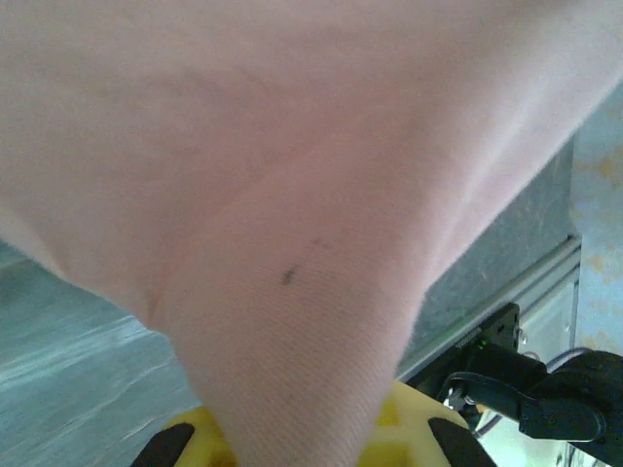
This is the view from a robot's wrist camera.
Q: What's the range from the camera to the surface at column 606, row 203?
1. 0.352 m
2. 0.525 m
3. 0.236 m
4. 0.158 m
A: 2. 0.525 m
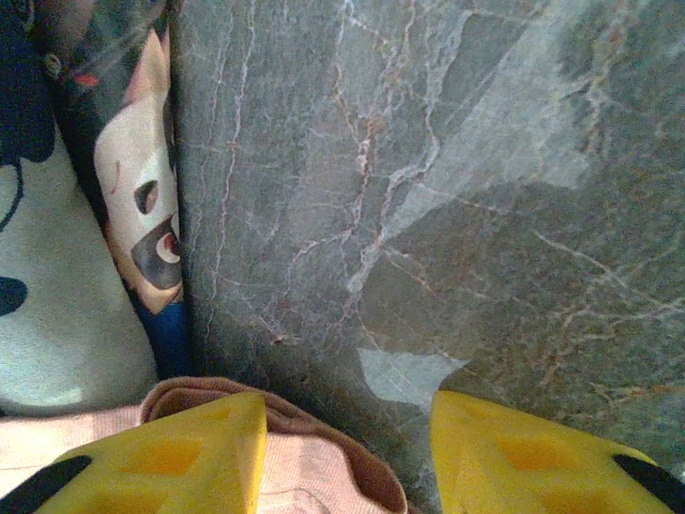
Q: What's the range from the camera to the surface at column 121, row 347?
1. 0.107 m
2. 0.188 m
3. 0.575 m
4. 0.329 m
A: 1. 0.107 m
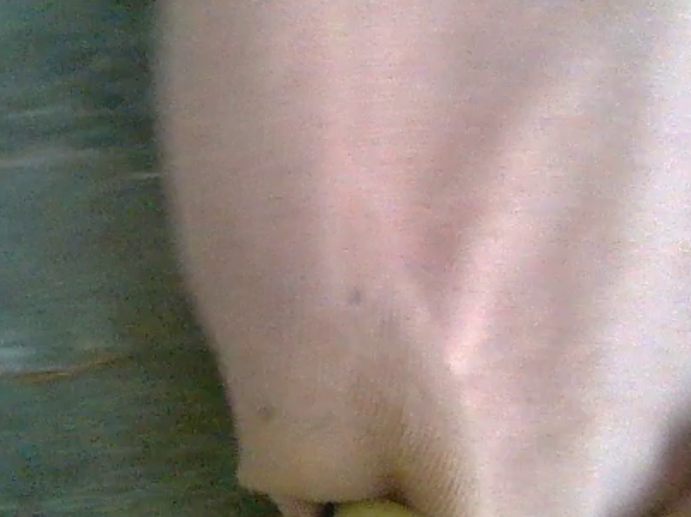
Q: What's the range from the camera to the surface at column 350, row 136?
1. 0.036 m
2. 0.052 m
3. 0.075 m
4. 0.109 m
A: 3. 0.075 m
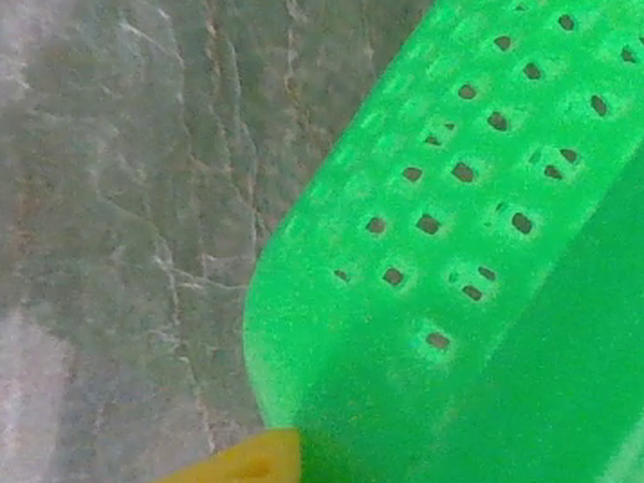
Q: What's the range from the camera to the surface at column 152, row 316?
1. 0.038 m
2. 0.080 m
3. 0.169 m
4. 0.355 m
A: 3. 0.169 m
